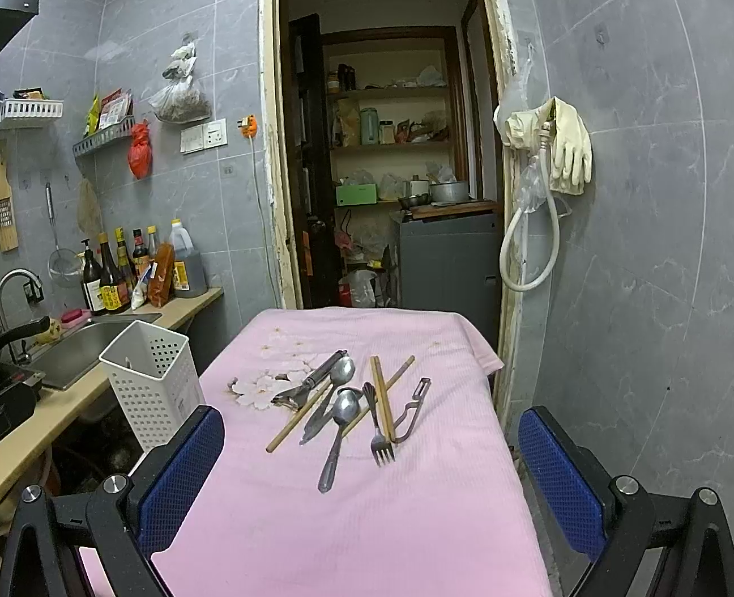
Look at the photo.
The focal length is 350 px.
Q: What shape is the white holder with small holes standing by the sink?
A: A tall, open-topped box
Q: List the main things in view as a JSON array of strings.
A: ["pink cloth", "spoons", "fork", "chopsticks", "peeler", "white perforated holder", "sink", "faucet", "sauce bottles", "rubber gloves", "white hose", "red plastic bag", "wall baskets", "shelves", "gripper pads"]
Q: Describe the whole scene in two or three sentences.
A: A robot's two blue-padded grippers reach over a surface covered with a pink cloth, where a pile of cutlery and kitchen tools lies. To the left is a sink with bottles of sauce beside it against grey tiled walls. Through an open doorway at the back there are cluttered shelves.
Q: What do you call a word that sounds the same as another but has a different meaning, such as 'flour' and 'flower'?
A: Such a word is called a homophone.
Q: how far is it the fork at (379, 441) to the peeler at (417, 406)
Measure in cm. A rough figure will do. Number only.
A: 9
